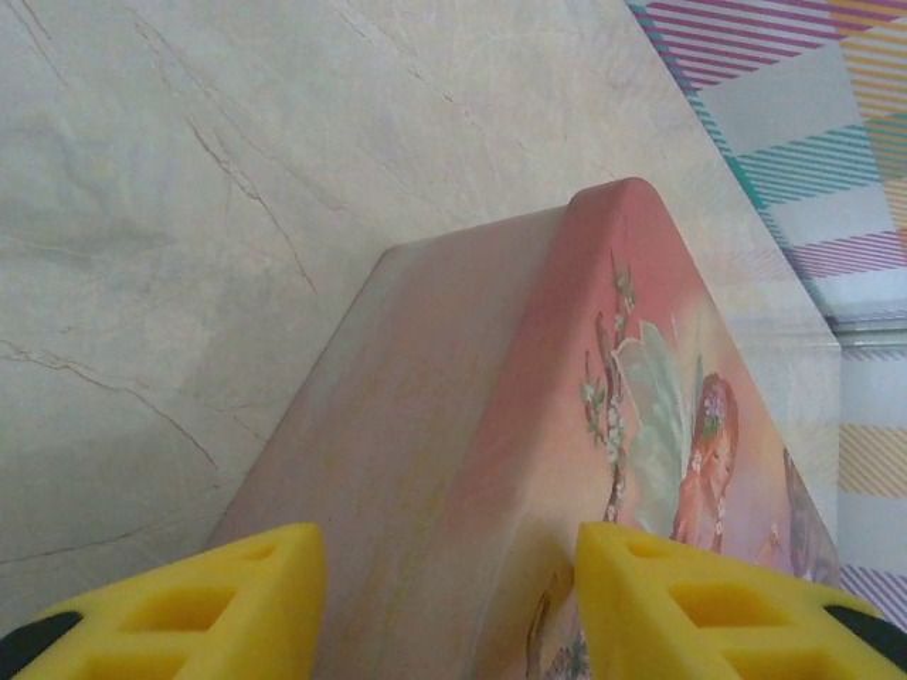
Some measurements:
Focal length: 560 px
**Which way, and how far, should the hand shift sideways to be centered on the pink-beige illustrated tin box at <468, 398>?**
Right: 0.4 cm

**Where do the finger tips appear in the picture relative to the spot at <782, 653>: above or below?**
Above

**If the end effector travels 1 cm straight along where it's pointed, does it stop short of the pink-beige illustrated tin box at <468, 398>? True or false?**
True

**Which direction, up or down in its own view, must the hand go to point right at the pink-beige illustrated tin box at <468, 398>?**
Up

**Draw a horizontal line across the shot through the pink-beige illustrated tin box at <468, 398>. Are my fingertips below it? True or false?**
True

